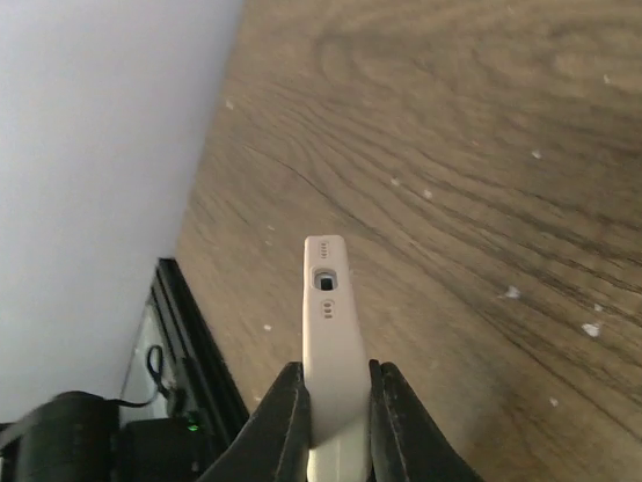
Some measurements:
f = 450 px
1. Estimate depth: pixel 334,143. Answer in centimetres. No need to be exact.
The camera sees pixel 334,143 at a depth of 31 centimeters.
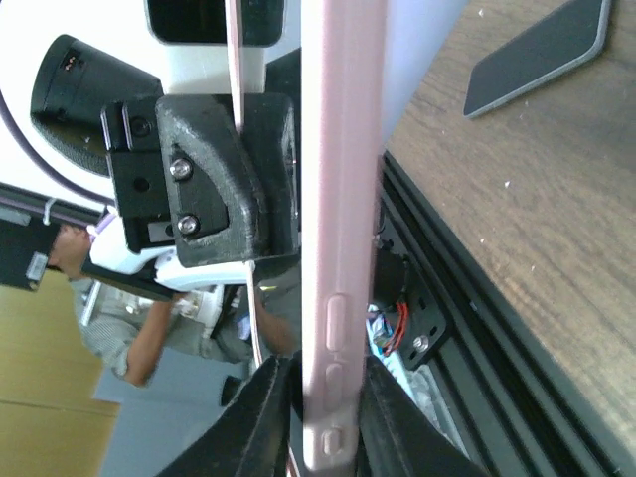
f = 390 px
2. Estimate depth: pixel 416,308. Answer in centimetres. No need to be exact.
The camera sees pixel 416,308 at a depth of 40 centimeters.
